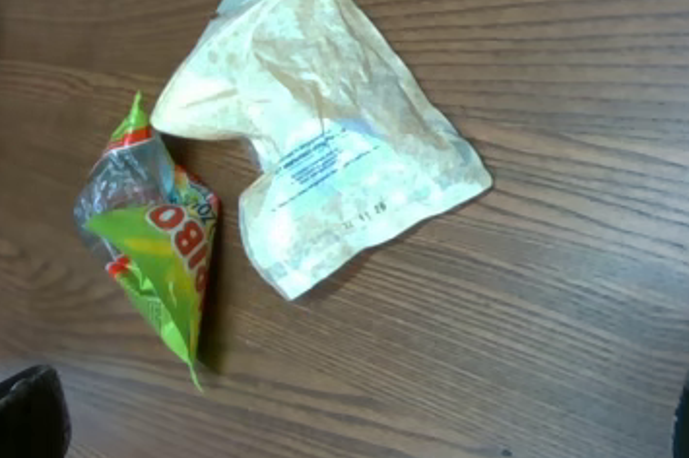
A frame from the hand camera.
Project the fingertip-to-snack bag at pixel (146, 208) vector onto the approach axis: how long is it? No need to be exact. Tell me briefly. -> 28 centimeters.
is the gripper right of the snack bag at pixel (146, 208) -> yep
